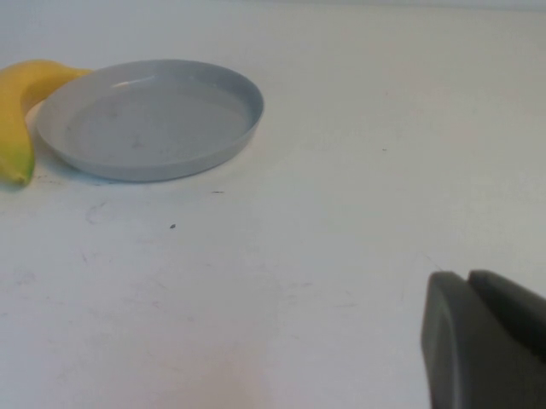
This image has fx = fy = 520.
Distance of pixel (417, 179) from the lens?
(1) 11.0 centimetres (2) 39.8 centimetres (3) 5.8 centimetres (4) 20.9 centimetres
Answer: (2) 39.8 centimetres
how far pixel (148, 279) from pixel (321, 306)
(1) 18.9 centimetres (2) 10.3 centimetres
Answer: (2) 10.3 centimetres
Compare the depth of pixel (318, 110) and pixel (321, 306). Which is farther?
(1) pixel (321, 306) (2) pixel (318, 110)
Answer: (2) pixel (318, 110)
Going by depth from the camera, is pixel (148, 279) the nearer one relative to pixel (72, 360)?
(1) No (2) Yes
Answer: (1) No
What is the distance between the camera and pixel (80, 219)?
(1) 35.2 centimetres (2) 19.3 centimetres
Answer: (1) 35.2 centimetres
